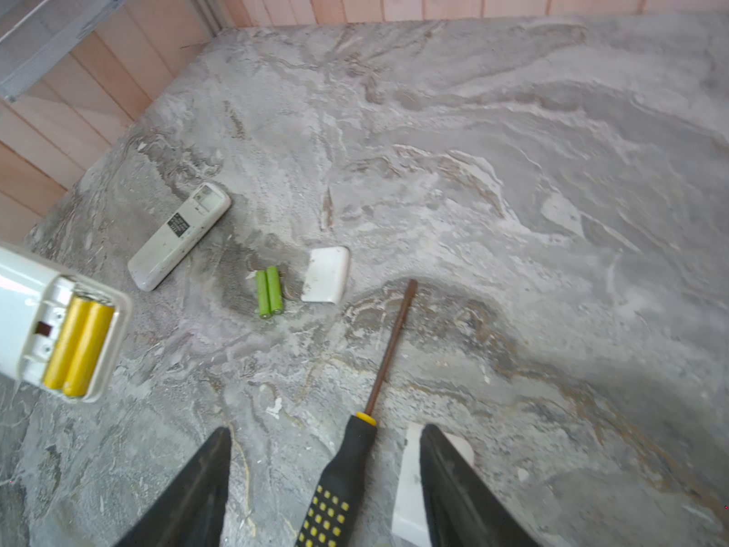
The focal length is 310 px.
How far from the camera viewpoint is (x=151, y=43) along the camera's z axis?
560 millimetres

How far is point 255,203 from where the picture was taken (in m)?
0.328

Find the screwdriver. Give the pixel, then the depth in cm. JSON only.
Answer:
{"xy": [343, 466], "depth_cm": 17.8}

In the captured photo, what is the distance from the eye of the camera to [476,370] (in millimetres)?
204

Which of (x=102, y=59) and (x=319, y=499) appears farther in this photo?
(x=102, y=59)

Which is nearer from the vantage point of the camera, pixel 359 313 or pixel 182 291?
pixel 359 313

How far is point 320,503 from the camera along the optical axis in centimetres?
16.8

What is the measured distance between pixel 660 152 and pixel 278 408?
0.317 m

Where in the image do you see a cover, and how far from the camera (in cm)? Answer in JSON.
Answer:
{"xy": [407, 492], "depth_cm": 17.3}

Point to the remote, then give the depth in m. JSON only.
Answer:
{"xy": [2, 303], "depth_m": 0.126}

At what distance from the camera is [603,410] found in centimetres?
18.2

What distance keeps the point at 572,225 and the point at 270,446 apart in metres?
0.254

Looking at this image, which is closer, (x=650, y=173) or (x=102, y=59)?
(x=650, y=173)

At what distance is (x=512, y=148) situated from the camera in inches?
10.77

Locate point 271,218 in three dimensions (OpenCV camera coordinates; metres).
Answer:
(-0.099, -0.055, 0.311)

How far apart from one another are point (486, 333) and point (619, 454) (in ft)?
0.256

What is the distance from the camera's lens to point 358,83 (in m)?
0.376

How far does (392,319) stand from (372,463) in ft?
0.291

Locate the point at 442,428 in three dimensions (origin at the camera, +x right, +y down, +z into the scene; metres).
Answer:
(0.045, 0.087, 0.194)

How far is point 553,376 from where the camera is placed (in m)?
0.194
